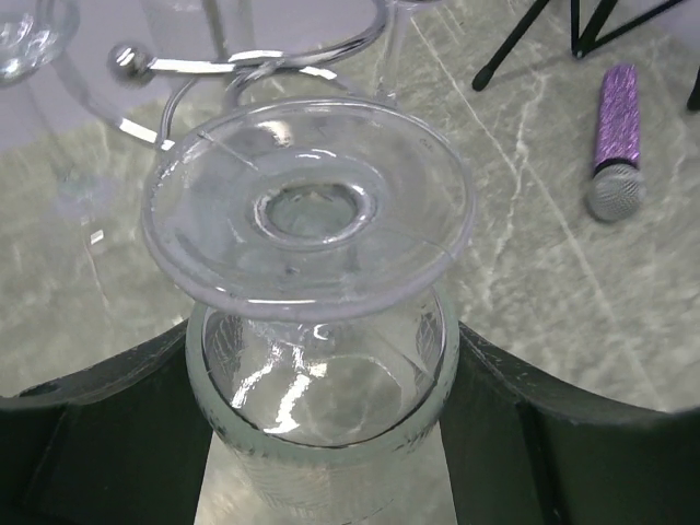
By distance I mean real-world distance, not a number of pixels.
The Euclidean distance from the point at (350, 403) to the point at (387, 130) measures 6.5 centimeters.
In camera coordinates, the point at (158, 26) has a depth of 44.2 centimeters.
Looking through the camera, the point at (387, 130) is about 10.1 centimeters away.
